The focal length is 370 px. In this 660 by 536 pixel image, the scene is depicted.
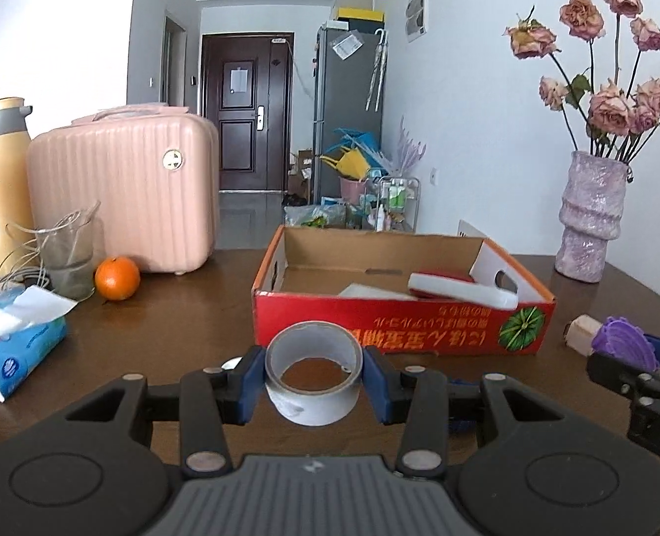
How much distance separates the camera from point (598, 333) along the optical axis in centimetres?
18.2

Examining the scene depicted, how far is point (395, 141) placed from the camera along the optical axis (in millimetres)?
2554

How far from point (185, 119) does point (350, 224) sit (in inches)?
86.71

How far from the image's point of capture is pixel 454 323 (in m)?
0.354

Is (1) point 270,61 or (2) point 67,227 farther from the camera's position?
(1) point 270,61

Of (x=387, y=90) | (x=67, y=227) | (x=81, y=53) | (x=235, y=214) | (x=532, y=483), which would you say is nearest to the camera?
(x=532, y=483)

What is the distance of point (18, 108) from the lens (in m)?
0.407

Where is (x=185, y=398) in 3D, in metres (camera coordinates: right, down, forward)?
(-0.035, 0.032, 0.082)

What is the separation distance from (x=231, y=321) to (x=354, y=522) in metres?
0.392

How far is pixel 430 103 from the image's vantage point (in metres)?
1.871

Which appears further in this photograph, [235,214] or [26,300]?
[235,214]

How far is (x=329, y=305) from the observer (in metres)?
0.343

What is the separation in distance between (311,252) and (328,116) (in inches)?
102.00

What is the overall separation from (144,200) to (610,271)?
0.915 meters

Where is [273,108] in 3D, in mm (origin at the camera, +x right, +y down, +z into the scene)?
(-704, -2010, 4321)

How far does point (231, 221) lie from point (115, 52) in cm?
195.6

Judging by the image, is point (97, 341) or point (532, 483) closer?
point (532, 483)

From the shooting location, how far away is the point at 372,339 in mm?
361

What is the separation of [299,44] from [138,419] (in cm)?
486.1

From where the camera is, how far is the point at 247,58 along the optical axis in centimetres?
401.6

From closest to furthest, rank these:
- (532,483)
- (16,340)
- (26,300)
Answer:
1. (532,483)
2. (16,340)
3. (26,300)

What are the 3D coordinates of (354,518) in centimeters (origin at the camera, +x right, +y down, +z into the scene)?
(0.4, 3.7, 4.6)

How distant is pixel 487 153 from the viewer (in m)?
1.338
